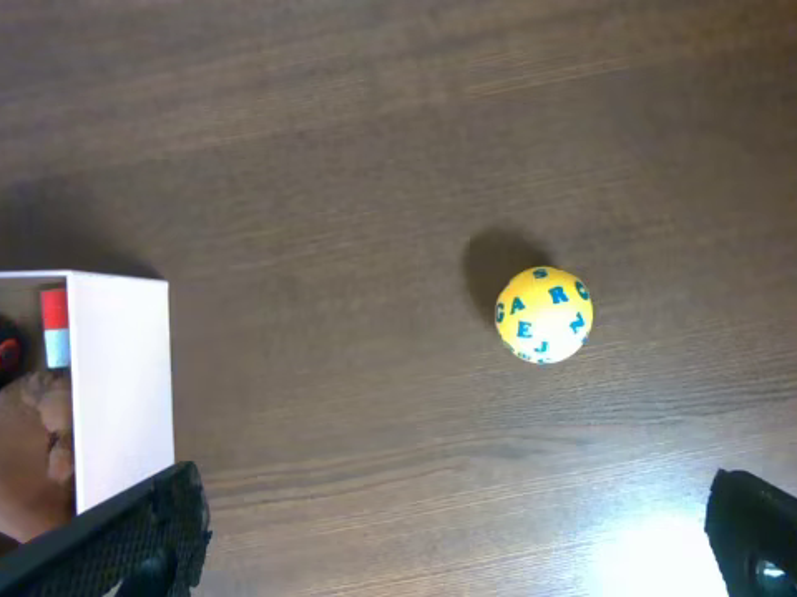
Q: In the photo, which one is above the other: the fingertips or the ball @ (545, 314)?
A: The ball @ (545, 314)
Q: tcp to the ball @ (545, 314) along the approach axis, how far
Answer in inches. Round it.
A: 9in
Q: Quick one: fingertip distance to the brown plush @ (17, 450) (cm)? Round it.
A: 36cm
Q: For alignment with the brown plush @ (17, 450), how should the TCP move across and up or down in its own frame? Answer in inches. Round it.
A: Left 11in, down 6in
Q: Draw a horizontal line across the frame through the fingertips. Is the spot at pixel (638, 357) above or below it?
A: Above
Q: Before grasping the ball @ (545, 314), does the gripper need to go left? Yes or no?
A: No
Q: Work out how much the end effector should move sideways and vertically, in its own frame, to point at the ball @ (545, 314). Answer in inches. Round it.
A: Right 2in, down 3in
